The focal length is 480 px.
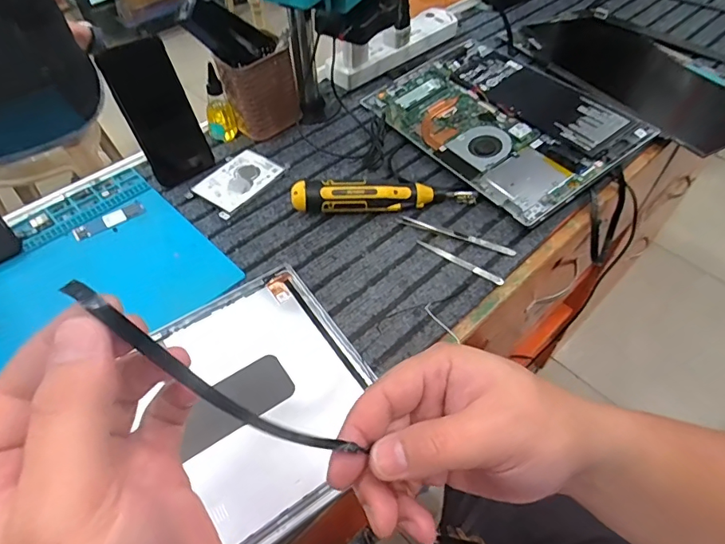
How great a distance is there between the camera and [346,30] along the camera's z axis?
21.96 inches

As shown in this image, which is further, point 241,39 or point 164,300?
point 241,39

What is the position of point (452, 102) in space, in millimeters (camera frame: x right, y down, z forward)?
(125, -235, 659)

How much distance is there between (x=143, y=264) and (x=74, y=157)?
0.947 m

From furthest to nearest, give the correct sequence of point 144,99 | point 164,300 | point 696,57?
point 696,57 → point 144,99 → point 164,300

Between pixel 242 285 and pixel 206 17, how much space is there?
0.303 meters

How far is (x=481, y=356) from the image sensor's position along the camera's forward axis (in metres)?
0.256

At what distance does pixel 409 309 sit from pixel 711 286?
1.393 m

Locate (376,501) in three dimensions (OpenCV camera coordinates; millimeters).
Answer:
(7, 108, 224)

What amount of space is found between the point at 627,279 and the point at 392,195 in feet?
3.789

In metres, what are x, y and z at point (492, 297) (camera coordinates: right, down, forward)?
(0.134, 0.026, 0.489)

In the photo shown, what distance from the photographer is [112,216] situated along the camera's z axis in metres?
0.554

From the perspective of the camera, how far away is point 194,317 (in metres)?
0.468

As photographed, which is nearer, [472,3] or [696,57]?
[696,57]

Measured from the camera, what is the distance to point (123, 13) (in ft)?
7.258

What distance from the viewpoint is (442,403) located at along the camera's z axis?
0.251 m

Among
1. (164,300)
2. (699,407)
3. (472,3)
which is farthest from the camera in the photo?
(699,407)

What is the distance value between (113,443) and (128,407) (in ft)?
0.055

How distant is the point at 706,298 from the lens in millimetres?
1453

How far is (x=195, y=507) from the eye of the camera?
210 millimetres

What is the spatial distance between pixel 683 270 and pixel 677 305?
0.115 metres

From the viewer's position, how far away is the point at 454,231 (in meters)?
0.533
